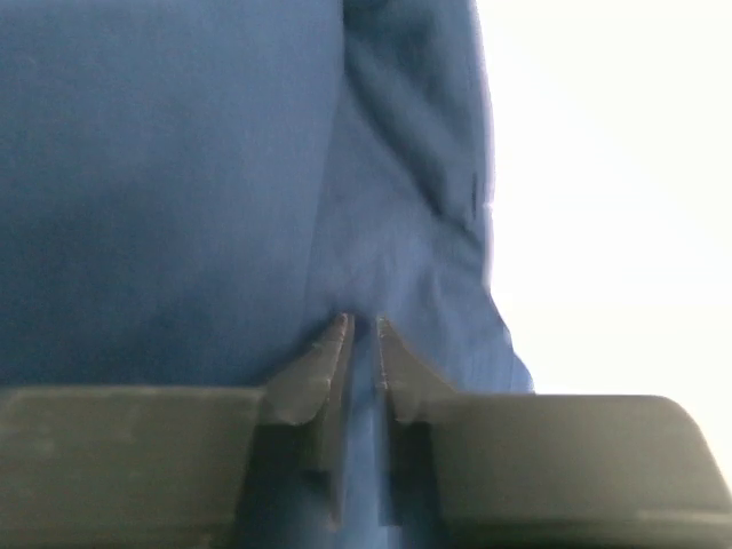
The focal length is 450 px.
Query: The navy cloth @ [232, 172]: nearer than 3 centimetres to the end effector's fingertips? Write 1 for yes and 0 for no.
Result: 0
